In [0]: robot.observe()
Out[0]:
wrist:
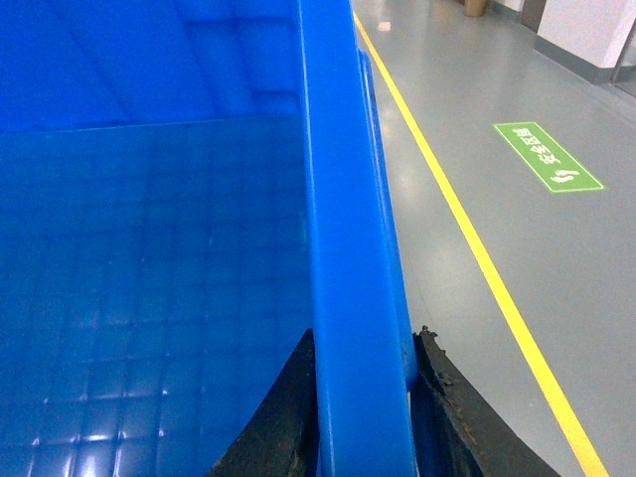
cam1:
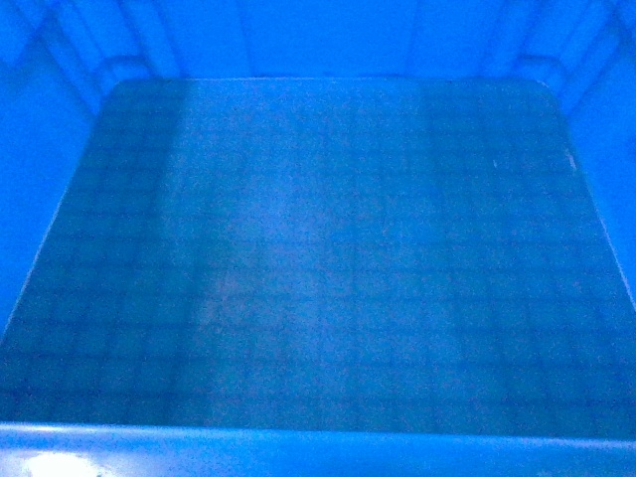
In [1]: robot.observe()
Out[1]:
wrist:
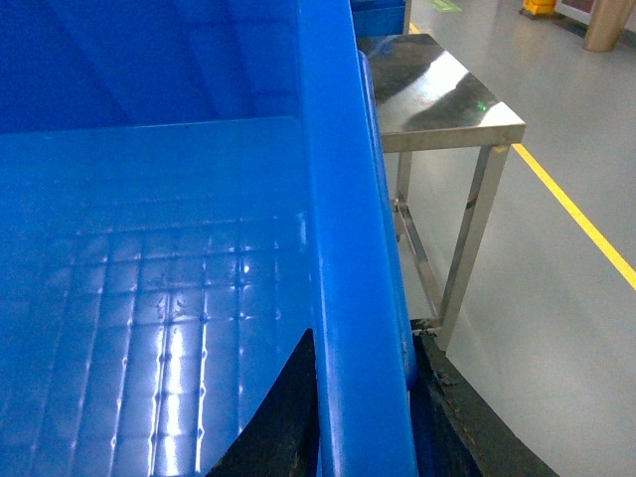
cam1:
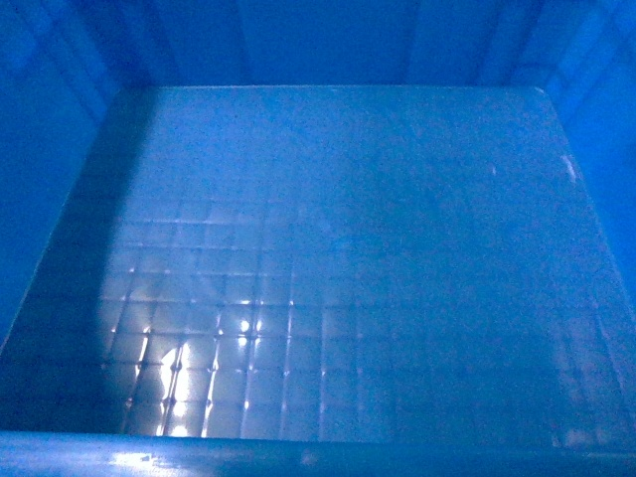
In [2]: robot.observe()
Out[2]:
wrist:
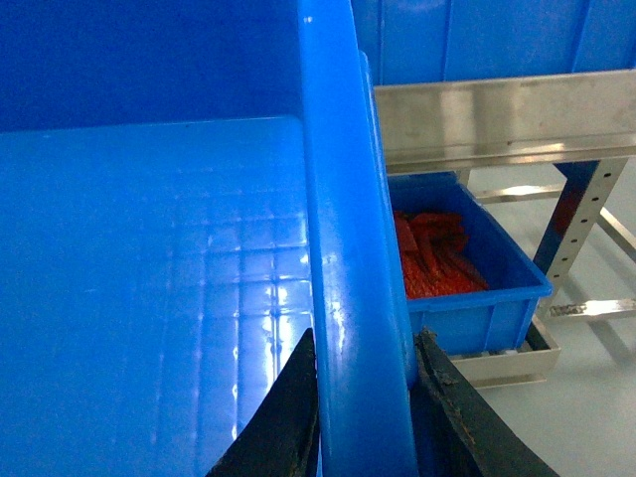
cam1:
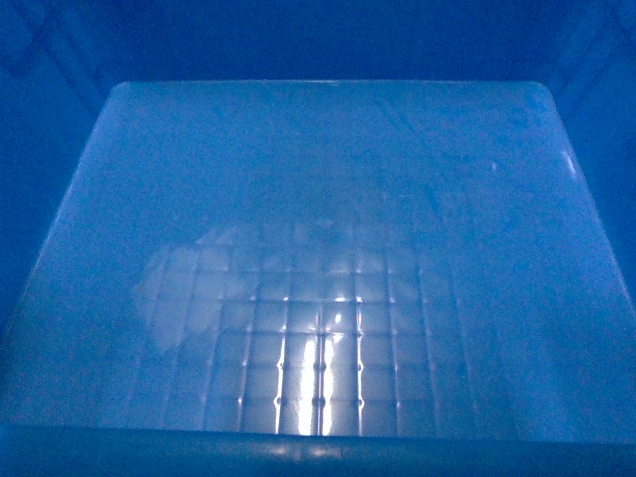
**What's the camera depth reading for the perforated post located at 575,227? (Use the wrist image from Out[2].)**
78.3 centimeters from the camera.

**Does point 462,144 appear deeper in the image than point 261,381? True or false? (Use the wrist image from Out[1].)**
true

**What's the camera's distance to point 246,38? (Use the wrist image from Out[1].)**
24.9 centimeters or so.

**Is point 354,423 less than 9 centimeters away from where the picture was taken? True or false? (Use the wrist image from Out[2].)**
true

